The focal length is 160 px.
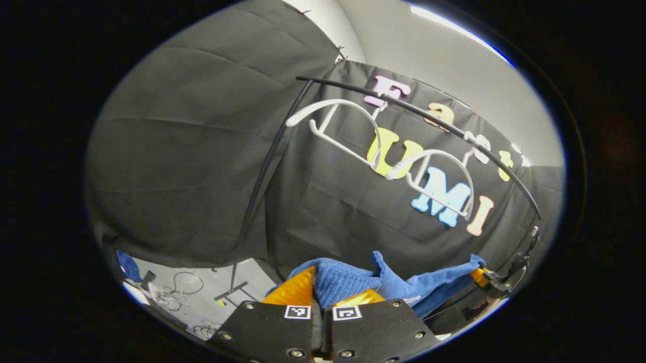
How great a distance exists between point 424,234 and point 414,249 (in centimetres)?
13.5

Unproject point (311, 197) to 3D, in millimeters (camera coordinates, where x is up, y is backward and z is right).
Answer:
(-98, -1014, -69)

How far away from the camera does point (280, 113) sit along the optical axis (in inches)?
33.17

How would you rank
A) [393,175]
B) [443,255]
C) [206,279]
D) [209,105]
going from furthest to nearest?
[443,255] > [206,279] > [209,105] > [393,175]

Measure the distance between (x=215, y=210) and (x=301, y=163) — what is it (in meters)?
0.622

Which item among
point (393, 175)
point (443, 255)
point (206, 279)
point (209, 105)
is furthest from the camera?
point (443, 255)

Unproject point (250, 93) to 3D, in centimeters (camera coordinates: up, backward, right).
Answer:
(52.2, -63.1, -36.6)

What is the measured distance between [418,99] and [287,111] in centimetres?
95.7

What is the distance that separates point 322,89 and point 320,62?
10.95 inches

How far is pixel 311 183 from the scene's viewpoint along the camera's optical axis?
1.012 metres

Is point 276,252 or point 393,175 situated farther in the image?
point 276,252

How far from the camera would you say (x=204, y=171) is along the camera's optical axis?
2.043 ft

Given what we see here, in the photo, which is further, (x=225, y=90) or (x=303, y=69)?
(x=303, y=69)

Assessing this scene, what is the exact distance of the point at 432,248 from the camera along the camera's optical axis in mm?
813

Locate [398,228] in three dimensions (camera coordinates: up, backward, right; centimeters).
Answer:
(-31.2, -88.5, 47.0)

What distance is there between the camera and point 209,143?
1.937ft

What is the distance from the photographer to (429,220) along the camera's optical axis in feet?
2.733

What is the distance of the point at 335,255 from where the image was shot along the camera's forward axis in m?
0.971

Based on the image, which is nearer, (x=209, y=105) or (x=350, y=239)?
(x=209, y=105)

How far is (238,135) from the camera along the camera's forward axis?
2.298 feet

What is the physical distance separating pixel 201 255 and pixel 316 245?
787mm

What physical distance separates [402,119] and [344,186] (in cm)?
68.1

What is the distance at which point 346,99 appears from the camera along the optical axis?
0.985 metres
